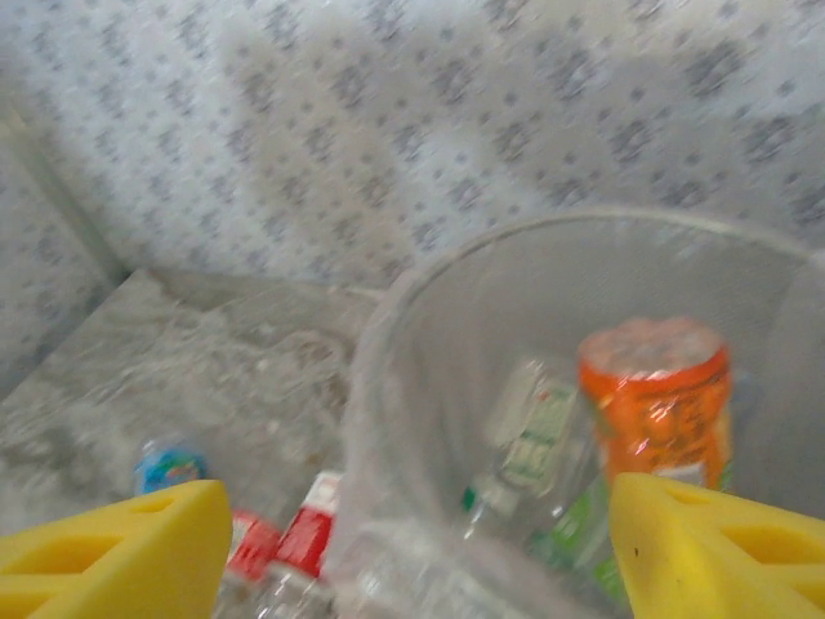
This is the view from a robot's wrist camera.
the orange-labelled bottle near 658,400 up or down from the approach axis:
down
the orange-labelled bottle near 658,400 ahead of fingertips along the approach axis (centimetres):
9.8
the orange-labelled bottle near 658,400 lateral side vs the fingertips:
right
